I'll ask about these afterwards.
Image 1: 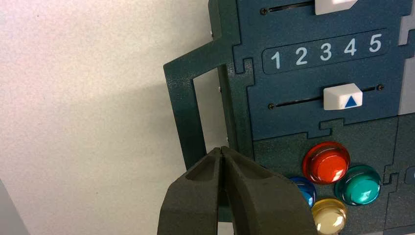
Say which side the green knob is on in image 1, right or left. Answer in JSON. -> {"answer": "right"}
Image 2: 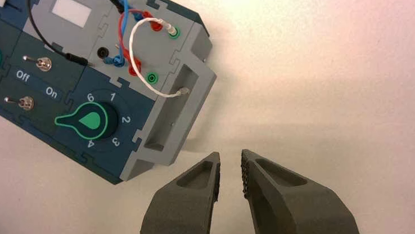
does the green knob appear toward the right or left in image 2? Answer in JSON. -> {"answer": "left"}
